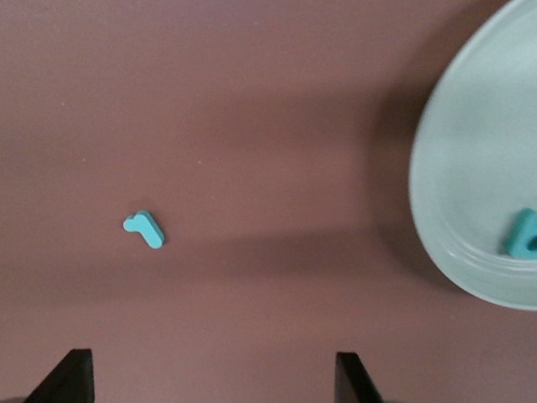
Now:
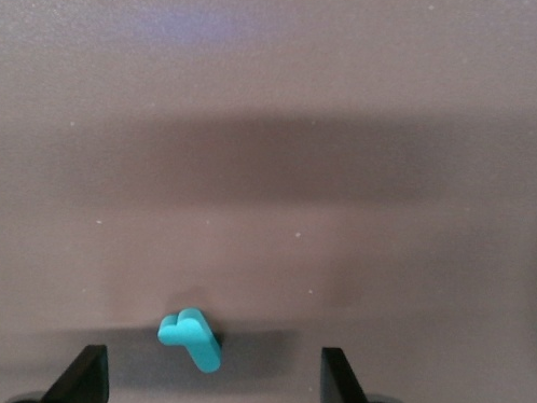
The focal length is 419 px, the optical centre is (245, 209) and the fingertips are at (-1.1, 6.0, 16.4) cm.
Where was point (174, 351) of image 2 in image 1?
[132, 235]
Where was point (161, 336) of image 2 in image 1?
[124, 226]
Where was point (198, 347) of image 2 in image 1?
[146, 231]
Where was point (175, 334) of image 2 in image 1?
[134, 225]
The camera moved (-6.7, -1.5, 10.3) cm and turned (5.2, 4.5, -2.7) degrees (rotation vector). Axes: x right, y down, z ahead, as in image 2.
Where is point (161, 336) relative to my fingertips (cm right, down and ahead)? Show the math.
In image 1: (124, 226)
Lens distortion: small
With the camera's turn undone = (124, 226) rotated by (-5.2, -4.5, 2.7) degrees = (85, 259)
Parallax in y = 259 − 336 = -77 px
Pixels from centre = 259 − 209 = 50 px
Depth = (focal length × move down − pixels from centre × move ahead) ÷ parallax = (419 × (-1.5) − 50 × 10.3) ÷ (-77) = (-628.5 − 515) ÷ (-77) = -1143.5 ÷ (-77) = 14.9 cm
Right of the camera = (x − centre x) × depth ÷ focal length = (161 − 245) × 14.9 ÷ 419 = -3.0 cm
Down from the camera = (y − centre y) × depth ÷ focal length = (336 − 209) × 14.9 ÷ 419 = 4.5 cm
Offset = (right, down, depth) − fingertips = (-3.0, 4.5, 14.9) − (-1.1, 6.0, 16.4) = (-1.9, -1.5, -1.5) cm
Would closing now pinch that exact spot? maybe
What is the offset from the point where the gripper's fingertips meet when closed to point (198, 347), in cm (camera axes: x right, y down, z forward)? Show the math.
In image 1: (146, 231)
Lens distortion: small
With the camera's turn undone = (146, 231) rotated by (-5.2, -4.5, 2.7) degrees = (108, 265)
Parallax in x = 108 − 198 = -90 px
Pixels from centre = 108 − 245 = -137 px
Depth = (focal length × move right − pixels from centre × move ahead) ÷ parallax = (419 × (-6.7) − (-137) × 10.3) ÷ (-90) = (-2807.3 − (-1411.1)) ÷ (-90) = -1396.2 ÷ (-90) = 15.5 cm
Right of the camera = (x − centre x) × depth ÷ focal length = (198 − 245) × 15.5 ÷ 419 = -1.7 cm
Down from the camera = (y − centre y) × depth ÷ focal length = (347 − 209) × 15.5 ÷ 419 = 5.1 cm
Offset = (right, down, depth) − fingertips = (-1.7, 5.1, 15.5) − (-1.1, 6.0, 16.4) = (-0.6, -0.9, -0.9) cm
Would closing now pinch that exact spot? yes
